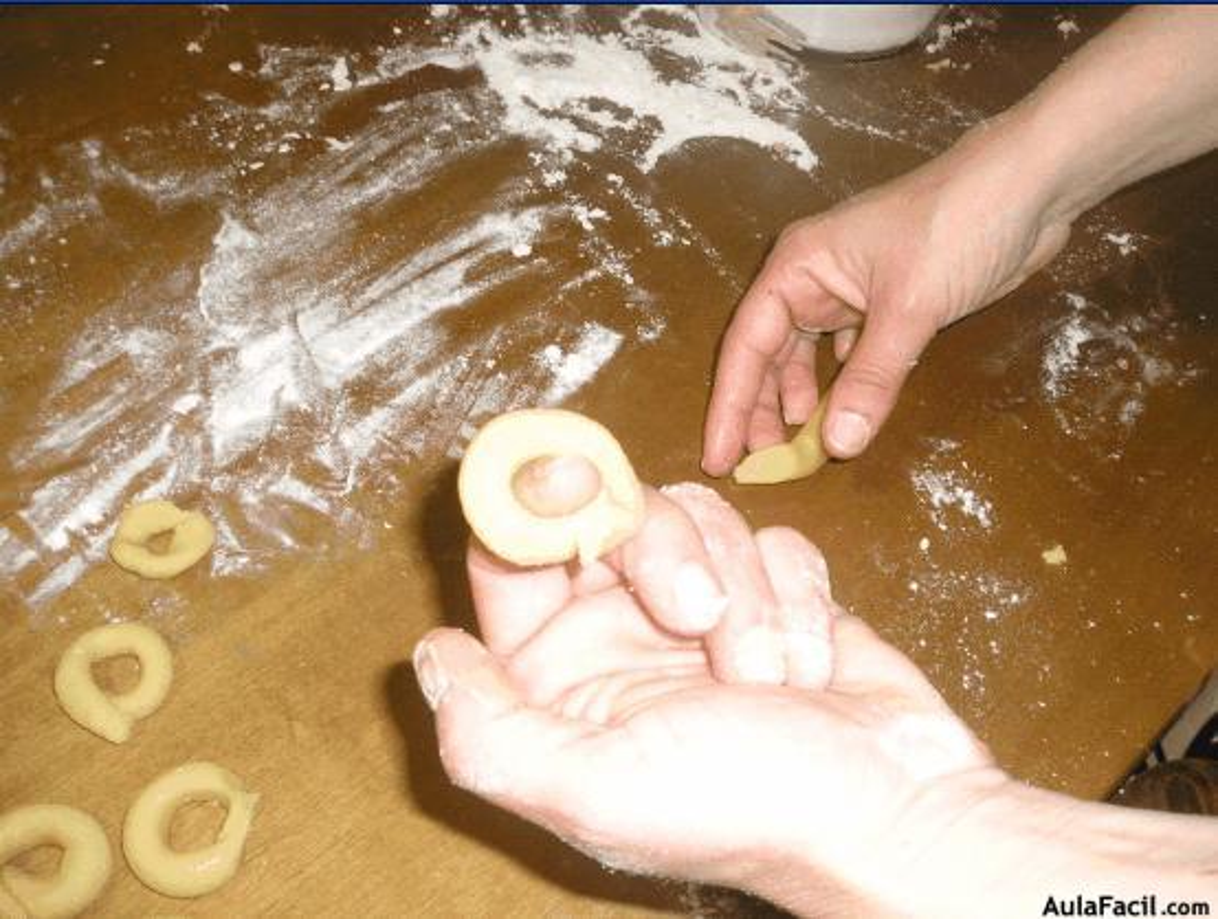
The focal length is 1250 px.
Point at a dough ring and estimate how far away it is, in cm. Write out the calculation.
Pixel: (537, 528)
Edge pixels: (462, 464), (640, 513)
Apparent size = √((640 − 462)² + (513 − 464)²) = 185 px
Real size ≈ 4.0 cm
Distance = focal length × real size ÷ apparent size = 1250 × 4.0 ÷ 185 = 27.0 cm
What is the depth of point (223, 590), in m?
0.392
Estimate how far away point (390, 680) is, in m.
0.382
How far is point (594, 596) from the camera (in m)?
0.316
